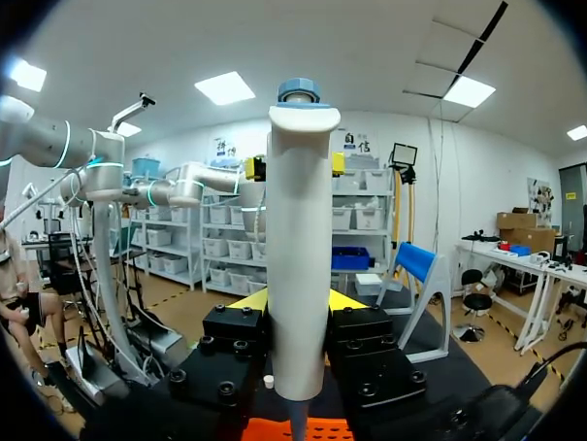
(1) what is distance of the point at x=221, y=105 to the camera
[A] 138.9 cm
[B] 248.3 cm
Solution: B
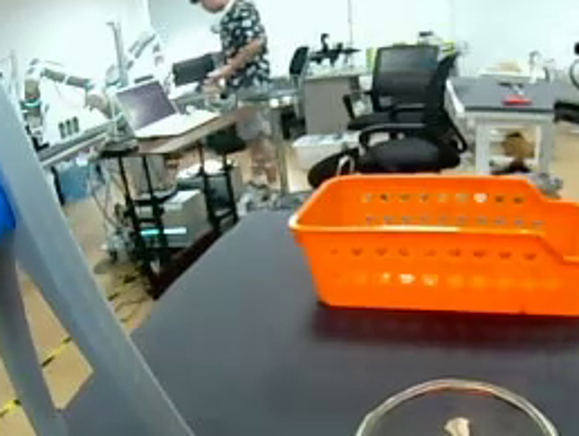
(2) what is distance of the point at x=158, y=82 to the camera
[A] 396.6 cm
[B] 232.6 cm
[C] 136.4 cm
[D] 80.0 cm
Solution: B
